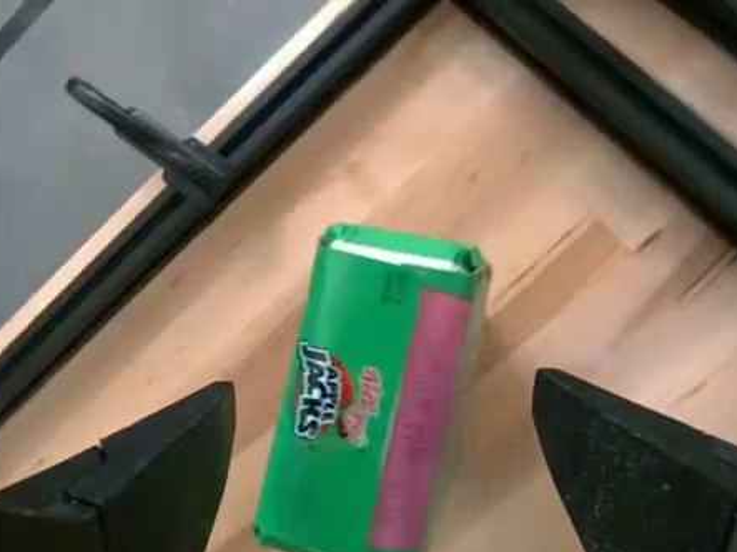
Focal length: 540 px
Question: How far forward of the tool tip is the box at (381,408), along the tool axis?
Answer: The box at (381,408) is 0.6 inches ahead.

